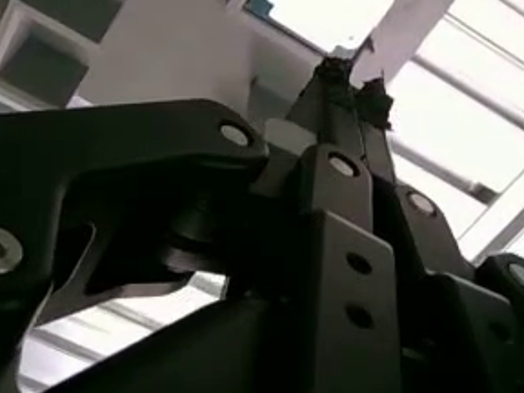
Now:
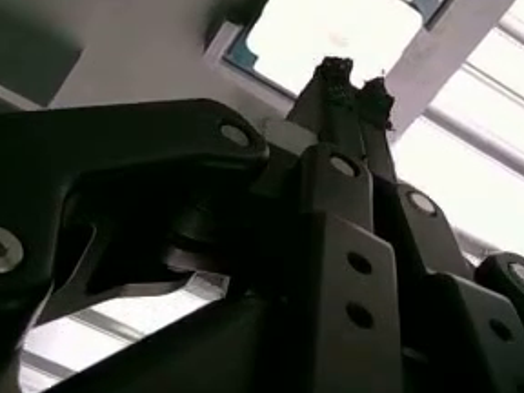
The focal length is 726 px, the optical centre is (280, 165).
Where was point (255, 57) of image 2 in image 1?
[271, 5]
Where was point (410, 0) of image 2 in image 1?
out of view
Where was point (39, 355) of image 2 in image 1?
hidden
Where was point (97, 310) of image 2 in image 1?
hidden
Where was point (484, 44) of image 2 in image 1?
out of view
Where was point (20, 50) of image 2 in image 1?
out of view
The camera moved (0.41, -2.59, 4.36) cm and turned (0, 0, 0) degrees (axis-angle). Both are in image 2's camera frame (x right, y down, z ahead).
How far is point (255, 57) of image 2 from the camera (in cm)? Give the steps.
Same point in image 1: (271, 5)
Lens distortion: small
Corrected for the turn = (271, 5) rotated by (0, 0, 0) degrees = (271, 5)
Disparity in y = 5 - 57 = -52 px
Pixels from centre = 5 - 165 = -160 px
Depth = (focal length * move down - pixels from centre * move ahead) / disparity = (726 * (-2.59) - (-160) * 4.36) / (-52) = (-1880.34 - (-697.6)) / (-52) = -1182.74 / (-52) = 22.7 cm
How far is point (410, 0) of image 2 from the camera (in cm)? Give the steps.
Same point in image 1: out of view, so can't triangulate
Depth ~ 21.6 cm
